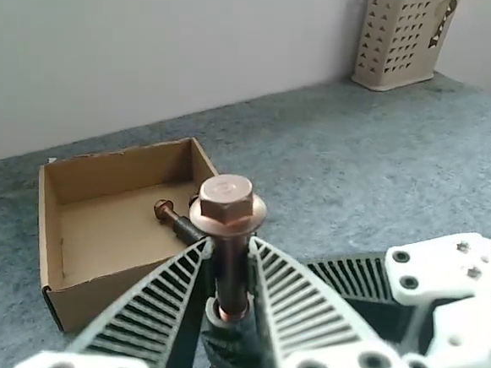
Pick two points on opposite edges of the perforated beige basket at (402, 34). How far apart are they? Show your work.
Real span ~ 12.8 cm
Opposite edges: (362, 27), (442, 43)
Apparent span = sqrt((442 - 362)**2 + (43 - 27)**2) = 82 px
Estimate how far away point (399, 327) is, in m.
0.13
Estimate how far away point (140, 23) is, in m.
0.44
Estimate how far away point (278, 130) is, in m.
0.52
